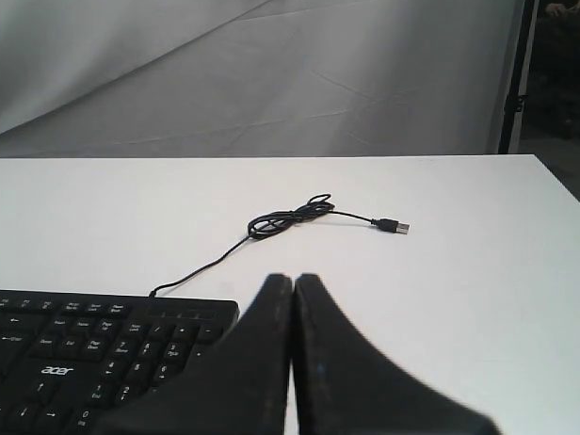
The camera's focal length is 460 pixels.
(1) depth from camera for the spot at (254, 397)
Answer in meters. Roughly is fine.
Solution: 0.06m
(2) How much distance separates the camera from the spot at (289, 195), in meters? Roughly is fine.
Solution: 0.59m
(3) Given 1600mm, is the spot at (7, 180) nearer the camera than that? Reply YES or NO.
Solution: YES
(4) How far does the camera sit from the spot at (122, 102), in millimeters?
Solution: 1073mm
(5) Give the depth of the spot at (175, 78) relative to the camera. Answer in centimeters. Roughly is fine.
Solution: 105cm
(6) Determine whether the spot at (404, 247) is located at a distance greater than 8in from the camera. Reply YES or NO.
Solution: YES
